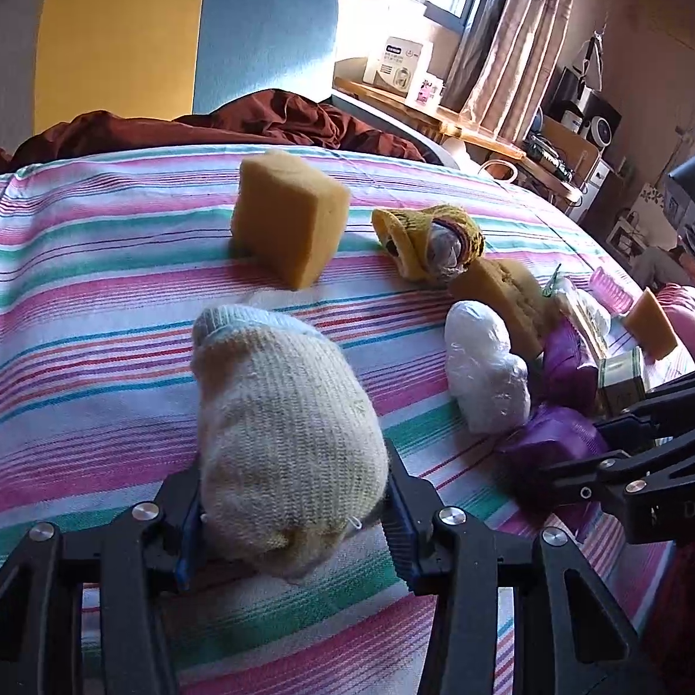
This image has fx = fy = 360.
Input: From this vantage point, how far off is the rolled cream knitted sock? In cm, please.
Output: ~7.9 cm
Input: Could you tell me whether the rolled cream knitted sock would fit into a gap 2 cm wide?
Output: no
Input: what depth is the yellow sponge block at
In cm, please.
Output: ~17.6 cm
